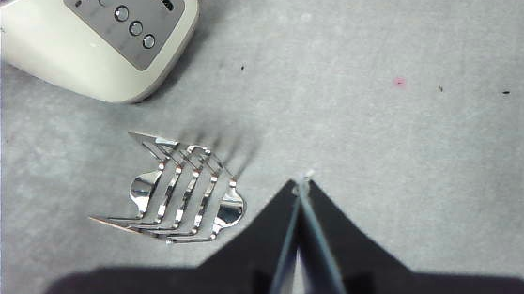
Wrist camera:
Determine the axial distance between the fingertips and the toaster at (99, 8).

Looks like 22.4 cm.

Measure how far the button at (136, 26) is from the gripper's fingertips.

Around 29.7 cm, I'd say.

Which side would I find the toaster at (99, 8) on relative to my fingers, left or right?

I'd say left.

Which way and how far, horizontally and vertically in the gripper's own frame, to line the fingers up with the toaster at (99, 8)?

The gripper should go 16.3 cm left and 2.2 cm up.

